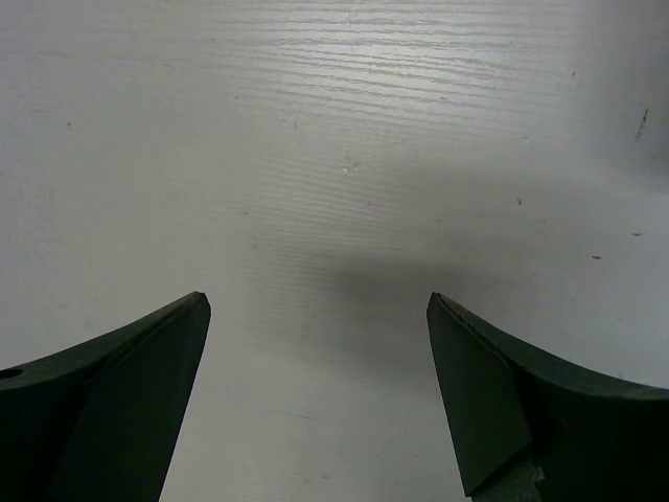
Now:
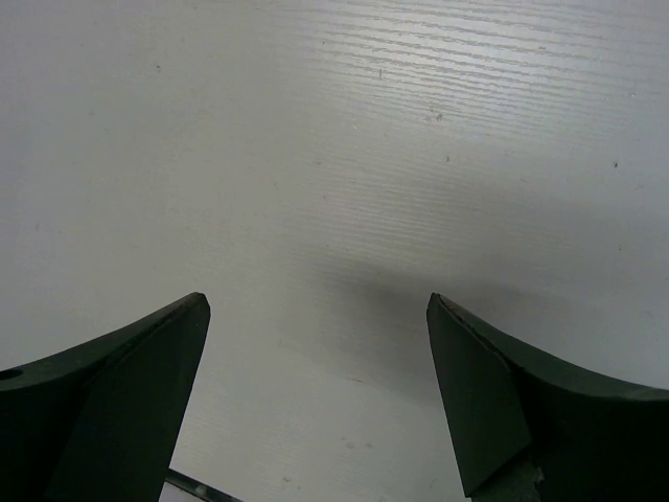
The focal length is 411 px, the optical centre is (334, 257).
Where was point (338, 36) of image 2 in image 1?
[250, 91]
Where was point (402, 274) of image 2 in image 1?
[338, 315]
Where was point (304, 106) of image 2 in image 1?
[224, 160]
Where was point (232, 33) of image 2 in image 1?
[143, 91]
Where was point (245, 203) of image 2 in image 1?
[175, 257]
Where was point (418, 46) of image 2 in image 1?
[329, 100]
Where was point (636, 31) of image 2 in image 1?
[521, 84]
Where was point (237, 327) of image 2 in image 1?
hidden
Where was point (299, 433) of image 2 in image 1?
[256, 474]
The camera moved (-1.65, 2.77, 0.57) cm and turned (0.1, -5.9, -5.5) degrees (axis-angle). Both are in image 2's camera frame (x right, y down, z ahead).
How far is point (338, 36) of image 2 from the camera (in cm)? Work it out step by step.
In image 1: (250, 91)
Lens distortion: small
Without the rotation = (250, 91) rotated by (-0.1, 5.9, 5.5) degrees = (309, 89)
Disparity in y = 89 - 36 = 53 px
Pixels from centre = 89 - 257 = -168 px
Depth = (focal length * move down - pixels from centre * move ahead) / disparity = (411 * 2.77 - (-168) * 0.57) / 53 = (1138.47 - (-95.76)) / 53 = 1234.23 / 53 = 23.3 cm
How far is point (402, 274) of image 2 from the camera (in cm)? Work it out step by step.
In image 1: (338, 315)
Lens distortion: small
Without the rotation = (338, 315) rotated by (-0.1, 5.9, 5.5) degrees = (375, 318)
Disparity in y = 318 - 274 = 44 px
Pixels from centre = 318 - 257 = 61 px
Depth = (focal length * move down - pixels from centre * move ahead) / disparity = (411 * 2.77 - 61 * 0.57) / 44 = (1138.47 - 34.77) / 44 = 1103.7 / 44 = 25.1 cm
